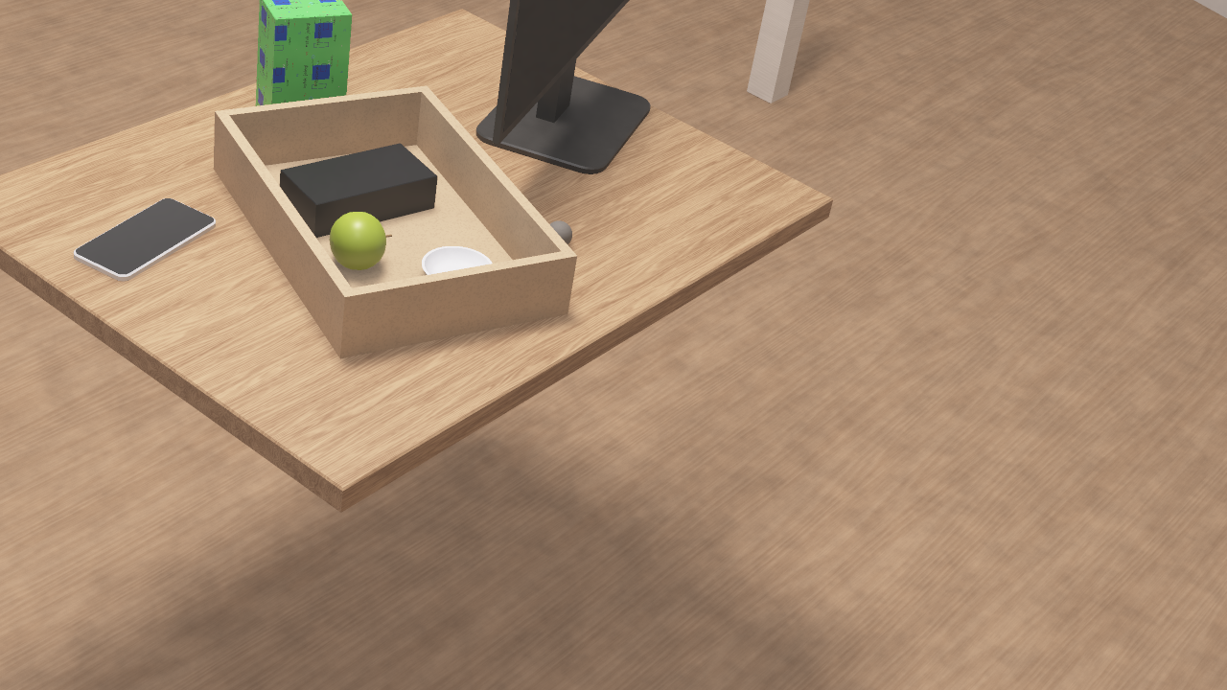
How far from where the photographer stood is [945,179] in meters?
3.95

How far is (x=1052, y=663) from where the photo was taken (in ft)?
8.95

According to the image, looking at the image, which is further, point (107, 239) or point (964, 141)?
point (964, 141)

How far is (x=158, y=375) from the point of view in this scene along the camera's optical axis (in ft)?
5.71

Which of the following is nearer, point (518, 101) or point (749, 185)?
point (518, 101)

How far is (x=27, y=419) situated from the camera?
2.83 metres

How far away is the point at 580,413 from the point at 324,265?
52.26 inches

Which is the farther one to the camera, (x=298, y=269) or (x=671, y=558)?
(x=671, y=558)

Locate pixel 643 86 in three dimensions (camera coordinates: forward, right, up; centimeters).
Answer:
(409.4, 7.0, 59.6)

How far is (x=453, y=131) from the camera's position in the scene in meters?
2.03

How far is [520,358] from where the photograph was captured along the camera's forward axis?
1.82 m

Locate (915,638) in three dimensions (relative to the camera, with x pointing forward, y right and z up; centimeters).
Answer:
(272.7, 46.5, -45.2)

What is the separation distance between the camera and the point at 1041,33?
4.69 metres

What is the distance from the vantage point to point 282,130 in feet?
6.65

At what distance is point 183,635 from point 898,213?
190.2 cm

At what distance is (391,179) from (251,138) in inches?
6.90

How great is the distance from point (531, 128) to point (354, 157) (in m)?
0.28
